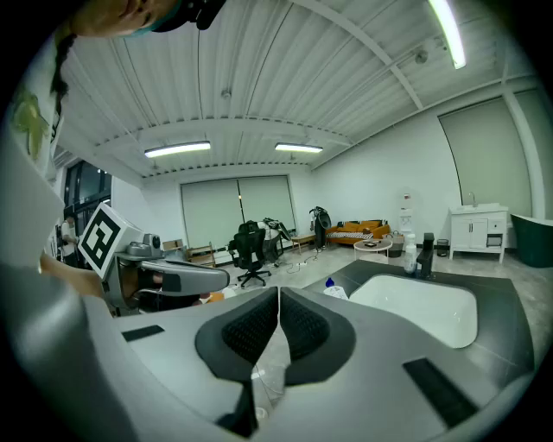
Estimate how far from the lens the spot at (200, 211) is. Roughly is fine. Depth: 349 cm.
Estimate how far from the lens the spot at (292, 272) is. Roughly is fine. Depth: 252 cm.
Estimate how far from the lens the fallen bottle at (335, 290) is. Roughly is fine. Depth: 42 cm.
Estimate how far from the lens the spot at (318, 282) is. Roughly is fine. Depth: 60 cm.
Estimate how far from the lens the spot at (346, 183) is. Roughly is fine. Depth: 362 cm.
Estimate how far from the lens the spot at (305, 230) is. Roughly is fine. Depth: 460 cm.
